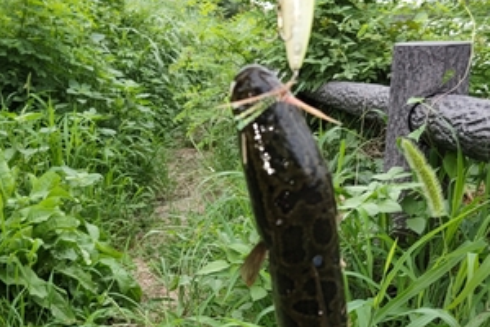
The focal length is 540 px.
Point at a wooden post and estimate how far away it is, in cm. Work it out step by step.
Location: (422, 84)
Endpoints: (384, 167), (449, 41)
Size in pixels = √((449 - 384)² + (167 - 41)²) = 142 px
Real size ≈ 35.2 cm
Depth = focal length × real size / size in pixels = 540 × 35.2 / 142 = 133.9 cm
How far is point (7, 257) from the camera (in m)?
1.614
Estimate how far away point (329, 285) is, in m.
0.646
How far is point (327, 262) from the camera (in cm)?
63.5
